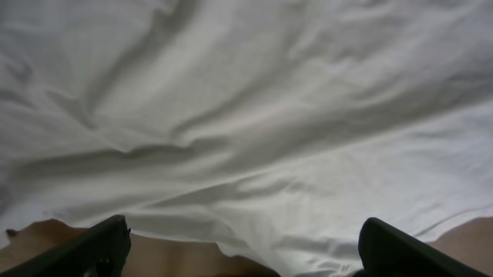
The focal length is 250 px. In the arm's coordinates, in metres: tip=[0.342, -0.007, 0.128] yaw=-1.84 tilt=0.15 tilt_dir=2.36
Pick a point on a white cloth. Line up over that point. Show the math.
White cloth: pixel (249, 122)
Where the gripper would land: (257, 92)
Error right in the image ≈ -0.007 m
Error up in the image ≈ -0.028 m
Image right, in the arm's axes = (cos(yaw), sin(yaw)) = (cos(-1.84), sin(-1.84)) = (-0.266, -0.964)
Image up, in the arm's axes = (-sin(yaw), cos(yaw)) = (0.964, -0.266)
Move = error right × image right + error up × image up = -0.007 × (-0.266, -0.964) + (-0.028) × (0.964, -0.266) = (-0.025, 0.014) m
New position = tip + move = (0.342, -0.007) + (-0.025, 0.014) = (0.317, 0.007) m
Length of the move = √((-0.025)² + 0.014²) = 0.029 m
Lined up already (within 0.02 m)? 0.029 ≥ 0.02, so no
